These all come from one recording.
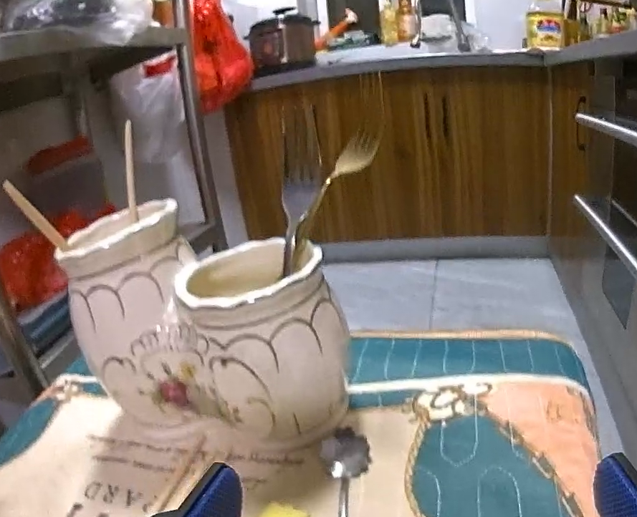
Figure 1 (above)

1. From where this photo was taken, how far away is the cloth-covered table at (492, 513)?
Approximately 16.2cm
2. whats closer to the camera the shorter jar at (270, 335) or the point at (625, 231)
The shorter jar at (270, 335)
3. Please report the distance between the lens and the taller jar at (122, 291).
Approximately 22.0cm
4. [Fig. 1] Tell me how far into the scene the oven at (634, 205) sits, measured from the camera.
Approximately 64.9cm
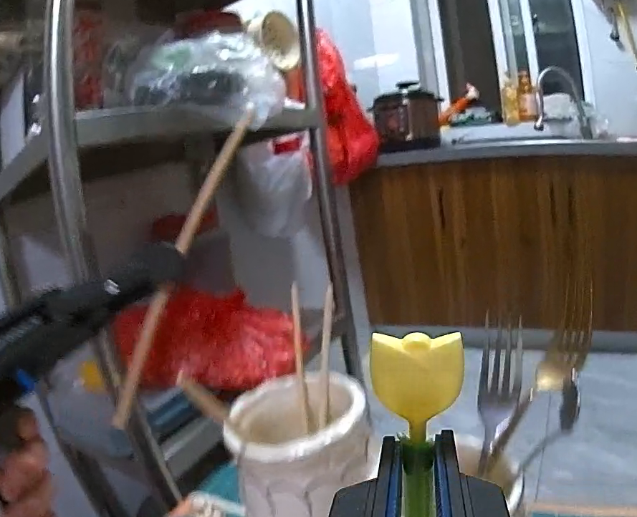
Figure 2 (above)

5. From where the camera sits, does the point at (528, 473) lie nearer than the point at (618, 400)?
Yep
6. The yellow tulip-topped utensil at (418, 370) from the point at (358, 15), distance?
Approximately 213.7cm
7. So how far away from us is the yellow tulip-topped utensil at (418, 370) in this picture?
Approximately 10.9cm
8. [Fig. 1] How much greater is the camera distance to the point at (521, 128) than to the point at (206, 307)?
Approximately 118.7cm
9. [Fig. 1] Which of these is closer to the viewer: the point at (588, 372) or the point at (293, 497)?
The point at (293, 497)
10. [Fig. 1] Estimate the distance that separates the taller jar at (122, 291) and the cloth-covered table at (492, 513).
Approximately 21.4cm
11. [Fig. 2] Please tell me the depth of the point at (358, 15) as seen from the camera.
Approximately 187.7cm
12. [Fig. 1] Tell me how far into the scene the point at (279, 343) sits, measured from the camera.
Approximately 20.4cm
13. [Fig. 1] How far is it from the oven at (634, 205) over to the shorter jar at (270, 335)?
Approximately 75.0cm
